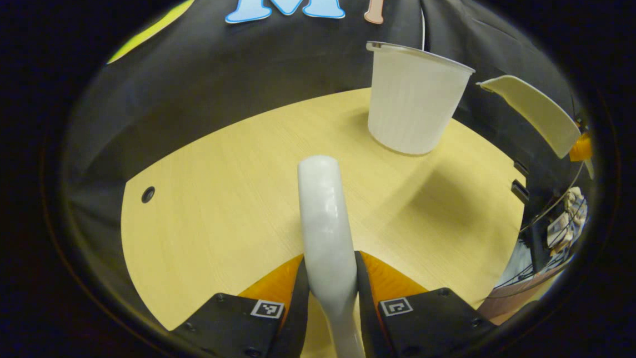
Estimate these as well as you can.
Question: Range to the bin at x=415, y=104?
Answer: 237 millimetres

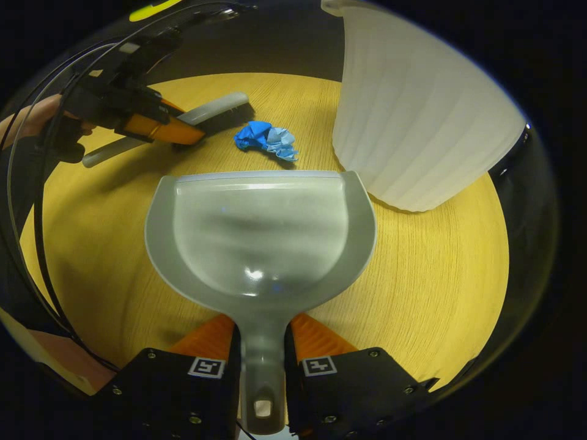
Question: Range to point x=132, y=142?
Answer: 181 millimetres

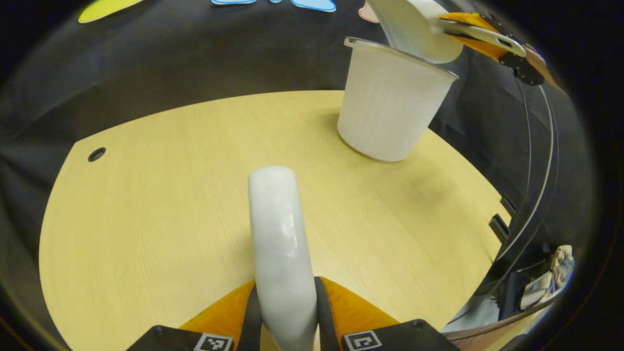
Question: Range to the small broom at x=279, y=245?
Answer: 119 millimetres

